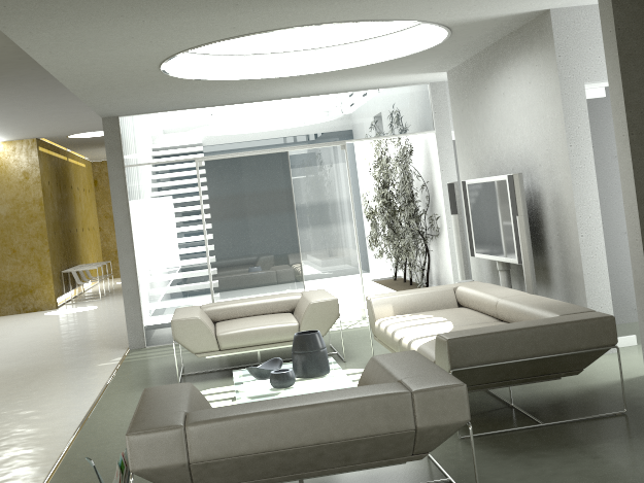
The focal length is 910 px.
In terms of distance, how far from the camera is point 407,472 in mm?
4770

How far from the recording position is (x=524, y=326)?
17.4ft

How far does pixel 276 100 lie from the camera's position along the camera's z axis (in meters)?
10.7

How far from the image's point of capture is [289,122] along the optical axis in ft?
35.3

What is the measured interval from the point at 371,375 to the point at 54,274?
45.9 ft

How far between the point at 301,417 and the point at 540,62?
14.6ft

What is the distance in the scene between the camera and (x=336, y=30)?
8.28m

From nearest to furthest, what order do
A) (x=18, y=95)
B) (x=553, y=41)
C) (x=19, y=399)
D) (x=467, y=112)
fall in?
(x=553, y=41) → (x=19, y=399) → (x=467, y=112) → (x=18, y=95)

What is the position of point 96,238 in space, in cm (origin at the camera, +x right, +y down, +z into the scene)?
(-605, -9, 2450)

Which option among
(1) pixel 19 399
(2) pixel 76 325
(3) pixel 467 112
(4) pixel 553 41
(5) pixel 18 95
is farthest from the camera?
(2) pixel 76 325

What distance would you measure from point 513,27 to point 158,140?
182 inches

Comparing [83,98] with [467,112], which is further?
[467,112]

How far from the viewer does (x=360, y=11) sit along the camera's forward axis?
623cm

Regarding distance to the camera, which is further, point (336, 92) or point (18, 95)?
point (18, 95)

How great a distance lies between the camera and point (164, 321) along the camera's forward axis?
10.7m

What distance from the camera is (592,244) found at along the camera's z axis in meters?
7.08

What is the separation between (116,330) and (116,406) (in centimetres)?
551

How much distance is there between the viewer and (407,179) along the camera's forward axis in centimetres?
1183

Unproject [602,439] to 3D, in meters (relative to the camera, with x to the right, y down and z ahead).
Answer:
(1.49, 1.05, 4.93)

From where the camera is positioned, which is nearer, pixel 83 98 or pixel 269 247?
pixel 83 98

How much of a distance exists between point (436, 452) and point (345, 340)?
4.34 metres

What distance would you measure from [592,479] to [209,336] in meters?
4.29

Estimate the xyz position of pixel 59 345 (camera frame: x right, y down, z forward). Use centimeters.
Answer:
(-338, 133, 1182)
